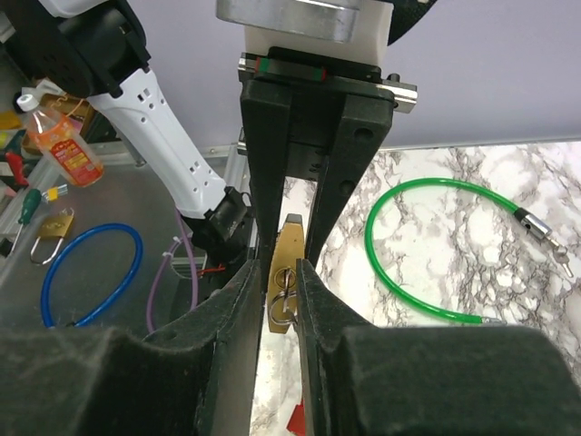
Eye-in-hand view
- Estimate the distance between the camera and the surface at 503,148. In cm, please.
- 68.6 centimeters.
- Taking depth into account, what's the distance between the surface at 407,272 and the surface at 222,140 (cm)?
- 49.3 centimeters.
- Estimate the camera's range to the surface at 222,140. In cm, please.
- 80.4 centimeters.
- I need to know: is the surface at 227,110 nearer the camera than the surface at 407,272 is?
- Nope.
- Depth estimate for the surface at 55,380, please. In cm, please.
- 3.1 centimeters.
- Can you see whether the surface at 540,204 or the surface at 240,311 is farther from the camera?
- The surface at 540,204.
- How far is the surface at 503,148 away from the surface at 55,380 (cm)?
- 79.8 centimeters.
